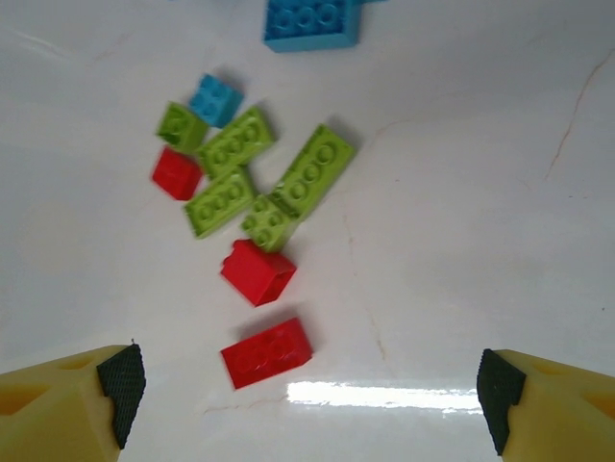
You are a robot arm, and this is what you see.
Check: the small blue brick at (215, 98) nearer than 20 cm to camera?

no

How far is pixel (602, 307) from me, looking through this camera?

20.1 cm

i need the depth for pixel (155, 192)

34.6 cm

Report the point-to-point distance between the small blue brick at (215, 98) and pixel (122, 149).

13.7 cm

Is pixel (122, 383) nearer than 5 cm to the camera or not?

no

